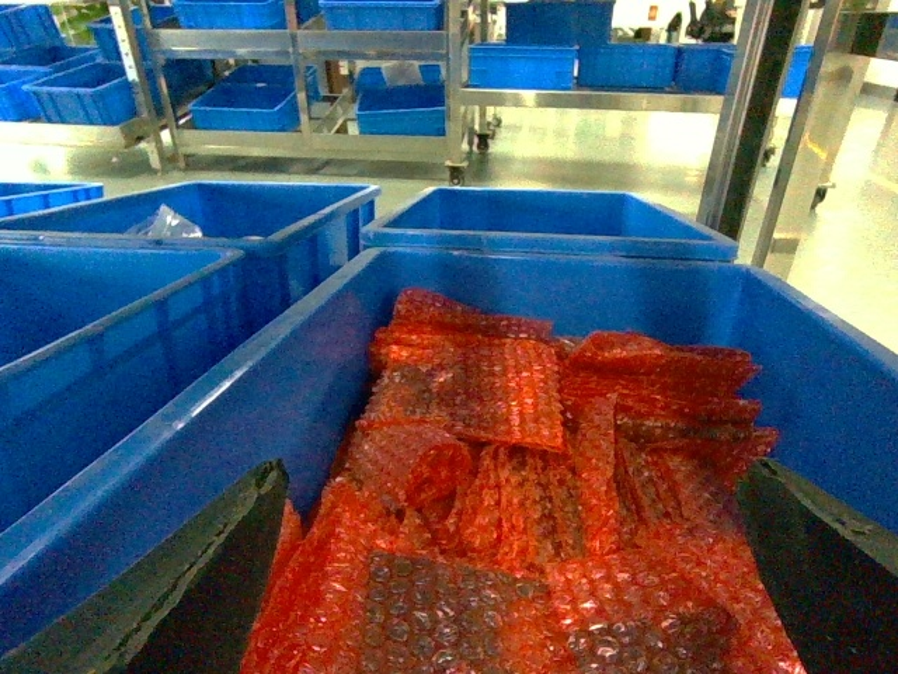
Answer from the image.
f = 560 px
- how much further forward from the gripper tips to the crate located at (x=463, y=281)
- 410 mm
- Left/right offset of the crate located at (x=463, y=281) with respect to the end effector?
- left 11 mm
